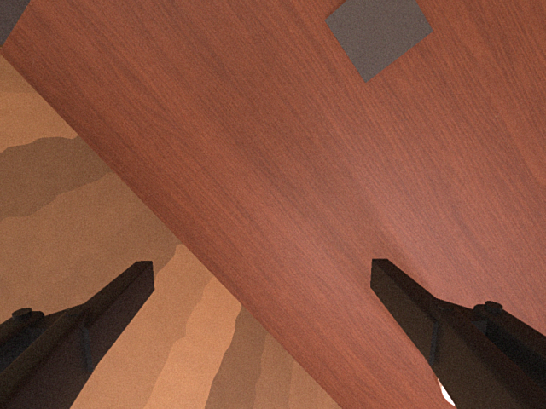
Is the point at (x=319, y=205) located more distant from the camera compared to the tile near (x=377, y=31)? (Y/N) Y.
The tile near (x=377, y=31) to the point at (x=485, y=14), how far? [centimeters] I get 9.3 centimeters.
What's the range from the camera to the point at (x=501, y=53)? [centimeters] Roughly 27.9 centimeters.
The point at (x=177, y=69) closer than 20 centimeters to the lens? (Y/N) N.
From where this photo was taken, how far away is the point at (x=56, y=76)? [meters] 0.350 meters, roughly.
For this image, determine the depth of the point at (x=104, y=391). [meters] That's 0.244 meters.
